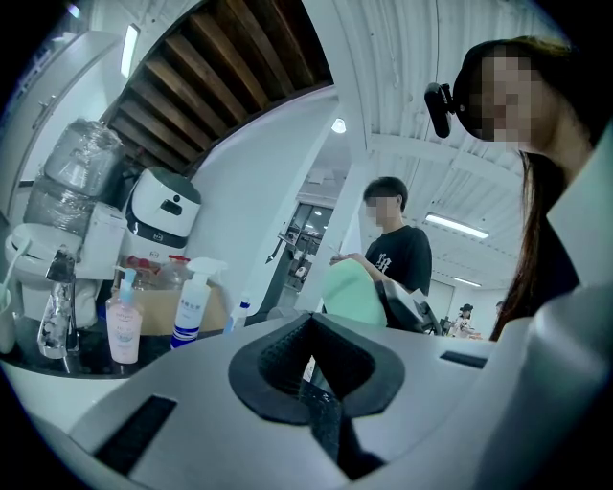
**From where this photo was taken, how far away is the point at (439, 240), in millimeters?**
2754

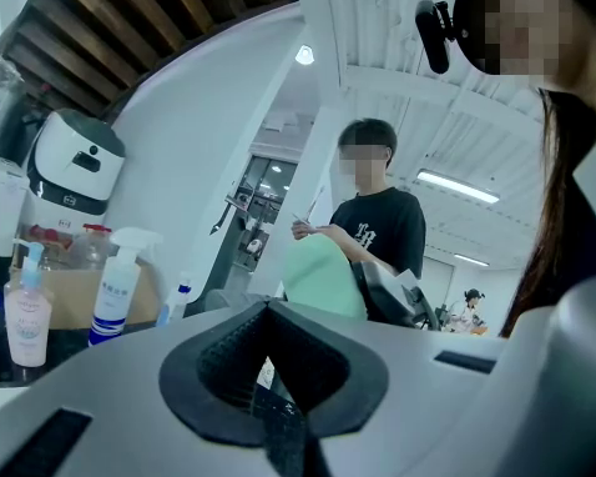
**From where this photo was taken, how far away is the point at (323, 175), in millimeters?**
1625

